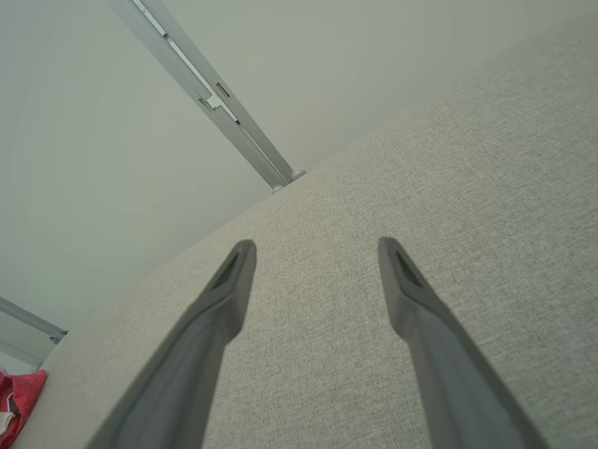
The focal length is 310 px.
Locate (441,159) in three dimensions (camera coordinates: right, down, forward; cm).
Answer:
(12.6, -5.7, 26.8)

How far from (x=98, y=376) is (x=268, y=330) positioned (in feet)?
0.901

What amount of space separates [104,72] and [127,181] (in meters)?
0.252

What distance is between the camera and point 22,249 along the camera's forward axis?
88.5 centimetres

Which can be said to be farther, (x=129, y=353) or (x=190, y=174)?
(x=190, y=174)

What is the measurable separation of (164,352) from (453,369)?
62 mm

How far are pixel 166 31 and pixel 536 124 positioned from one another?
2.094ft

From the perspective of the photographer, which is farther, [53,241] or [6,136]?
[53,241]

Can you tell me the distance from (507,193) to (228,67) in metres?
0.598

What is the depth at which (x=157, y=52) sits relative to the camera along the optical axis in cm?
60.5

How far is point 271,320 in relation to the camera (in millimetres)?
255

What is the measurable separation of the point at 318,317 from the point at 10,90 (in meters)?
0.822

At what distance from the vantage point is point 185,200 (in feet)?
2.648

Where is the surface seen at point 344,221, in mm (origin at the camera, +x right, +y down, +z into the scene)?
(43, -3, 288)

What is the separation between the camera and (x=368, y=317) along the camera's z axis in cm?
20.4

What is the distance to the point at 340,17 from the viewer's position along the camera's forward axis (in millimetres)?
582

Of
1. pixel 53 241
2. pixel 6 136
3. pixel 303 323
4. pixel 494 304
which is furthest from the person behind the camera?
pixel 53 241

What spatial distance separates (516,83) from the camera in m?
0.285

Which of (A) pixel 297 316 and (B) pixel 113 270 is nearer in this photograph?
(A) pixel 297 316

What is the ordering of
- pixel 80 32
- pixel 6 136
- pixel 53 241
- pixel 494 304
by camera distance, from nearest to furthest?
pixel 494 304 → pixel 80 32 → pixel 6 136 → pixel 53 241

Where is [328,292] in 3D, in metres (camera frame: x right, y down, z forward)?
(0.024, 0.053, 0.240)

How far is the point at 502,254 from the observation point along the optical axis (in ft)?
0.592

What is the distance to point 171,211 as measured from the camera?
0.824 meters
